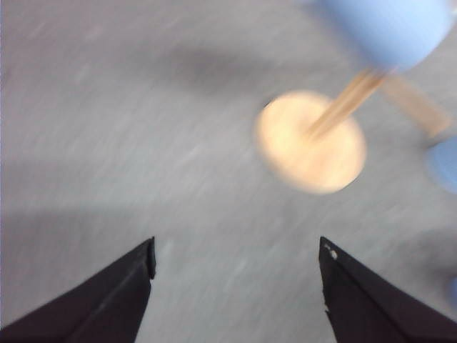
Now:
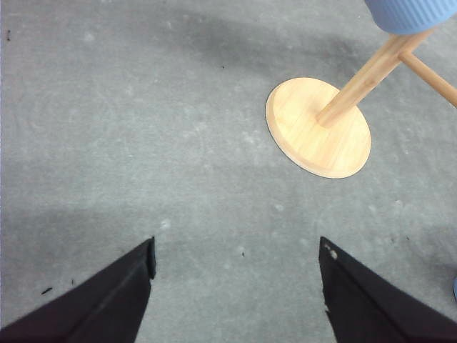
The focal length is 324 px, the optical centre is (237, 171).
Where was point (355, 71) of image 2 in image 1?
[346, 80]
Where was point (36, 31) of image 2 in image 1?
[32, 67]
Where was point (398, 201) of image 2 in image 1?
[393, 208]
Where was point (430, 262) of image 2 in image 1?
[428, 267]
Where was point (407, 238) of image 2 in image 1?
[403, 244]
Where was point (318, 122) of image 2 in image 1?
[309, 137]
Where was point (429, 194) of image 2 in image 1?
[423, 198]
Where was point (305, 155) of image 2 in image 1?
[298, 170]
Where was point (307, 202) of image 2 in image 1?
[303, 216]
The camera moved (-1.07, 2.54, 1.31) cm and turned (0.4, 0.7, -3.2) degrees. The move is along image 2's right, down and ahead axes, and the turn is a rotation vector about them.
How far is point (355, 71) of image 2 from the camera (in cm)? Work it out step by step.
Same point in image 1: (346, 80)
Lens distortion: small
Without the rotation = (346, 80) rotated by (-0.4, -0.7, 3.2) degrees = (346, 89)
Disparity in y = 89 - 71 = 18 px
Pixels from centre = 89 - 171 = -82 px
Depth = (focal length · move down - pixels from centre · move ahead) / disparity = (324 · 2.54 - (-82) · 1.31) / 18 = (822.96 - (-107.42)) / 18 = 930.38 / 18 = 51.7 cm
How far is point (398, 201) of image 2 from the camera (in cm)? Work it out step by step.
Same point in image 1: (393, 208)
Lens distortion: small
Without the rotation = (393, 208) rotated by (-0.4, -0.7, 3.2) degrees = (386, 219)
Disparity in y = 219 - 201 = 18 px
Pixels from centre = 219 - 171 = 48 px
Depth = (focal length · move down - pixels from centre · move ahead) / disparity = (324 · 2.54 - 48 · 1.31) / 18 = (822.96 - 62.88) / 18 = 760.08 / 18 = 42.2 cm
